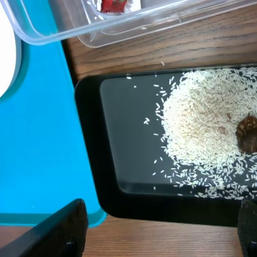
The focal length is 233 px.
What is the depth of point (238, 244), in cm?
32.6
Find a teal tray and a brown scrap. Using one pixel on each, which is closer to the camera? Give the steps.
Teal tray: at (20, 143), depth ≈ 34.8 cm
Brown scrap: at (251, 134), depth ≈ 24.7 cm
Depths: 24.7 < 34.8
Closer: brown scrap
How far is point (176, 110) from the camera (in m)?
0.274
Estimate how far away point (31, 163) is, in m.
0.358
